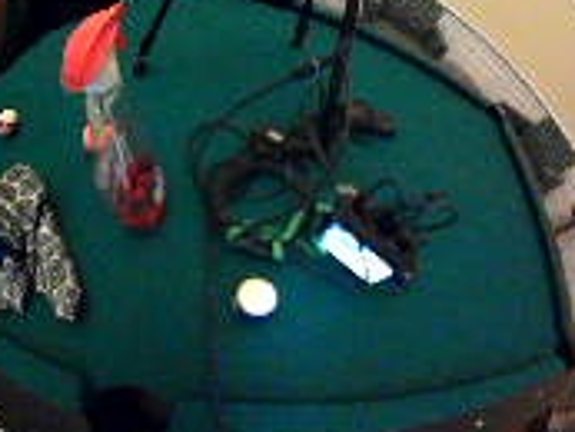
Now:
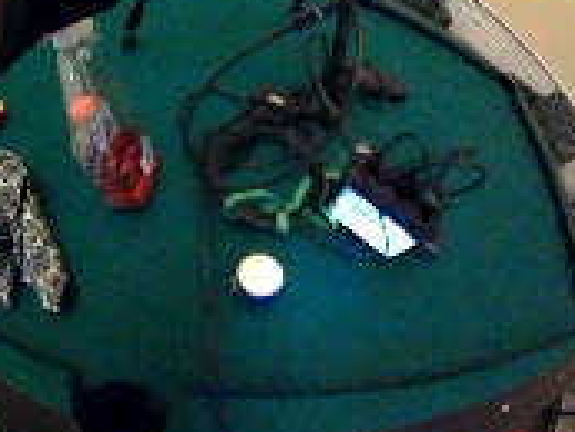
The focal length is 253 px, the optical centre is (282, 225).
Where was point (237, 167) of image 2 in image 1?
[238, 198]
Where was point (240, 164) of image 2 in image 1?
[241, 195]
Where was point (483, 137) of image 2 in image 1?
[469, 168]
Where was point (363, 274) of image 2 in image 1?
[348, 298]
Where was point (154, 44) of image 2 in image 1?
[167, 71]
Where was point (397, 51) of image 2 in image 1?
[391, 86]
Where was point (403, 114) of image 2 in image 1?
[392, 149]
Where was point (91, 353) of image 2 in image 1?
[100, 360]
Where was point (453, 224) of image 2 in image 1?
[431, 254]
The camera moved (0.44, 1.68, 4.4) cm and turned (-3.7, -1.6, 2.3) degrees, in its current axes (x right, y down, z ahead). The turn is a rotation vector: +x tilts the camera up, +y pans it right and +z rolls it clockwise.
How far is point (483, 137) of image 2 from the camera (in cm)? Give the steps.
In image 1: (469, 168)
Lens distortion: too large to triangulate
Estimated depth ≈ 51.6 cm
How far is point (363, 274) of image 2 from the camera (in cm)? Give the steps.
In image 1: (348, 298)
Lens distortion: small
Without the rotation = (348, 298) rotated by (3.7, 1.6, -2.3) degrees = (357, 278)
Disparity in x = 357 - 363 = -6 px, too small to triangulate
Estimated depth ≈ 33.9 cm
